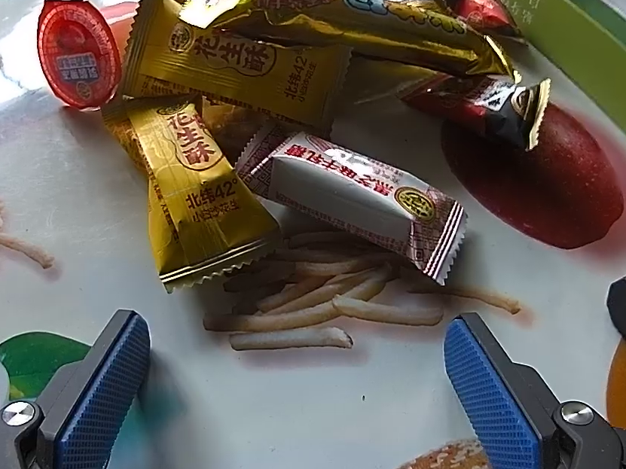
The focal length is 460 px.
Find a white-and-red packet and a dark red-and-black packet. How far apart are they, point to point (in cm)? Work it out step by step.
White-and-red packet: at (358, 201), depth ≈ 13.0 cm
Dark red-and-black packet: at (493, 111), depth ≈ 15.4 cm
Gap across the image ≈ 6.3 cm
Depth gap = 15.4 − 13.0 = 2.4 cm
Total distance = √(gap across the image² + depth gap²) = √(6.3² + 2.4²) = 6.7 cm
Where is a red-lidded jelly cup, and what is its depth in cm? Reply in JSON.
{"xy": [79, 54], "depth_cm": 15.4}
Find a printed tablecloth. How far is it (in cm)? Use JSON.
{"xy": [222, 446], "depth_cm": 10.4}
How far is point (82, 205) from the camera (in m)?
0.145
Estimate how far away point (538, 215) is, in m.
0.153
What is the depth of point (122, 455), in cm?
10.0
